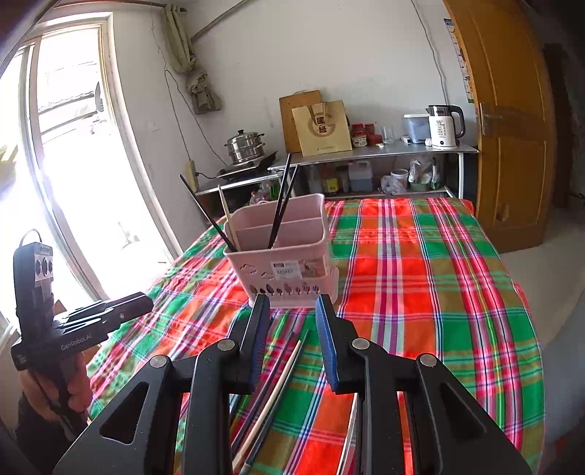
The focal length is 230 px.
1. Relative to the camera, is point 122,230 nearer than point 202,65? Yes or no?
No
2. Guess how far point 442,345 is from the lens.
0.206 meters
3. How far away from the viewer does point 261,57 sit?
1.240 meters
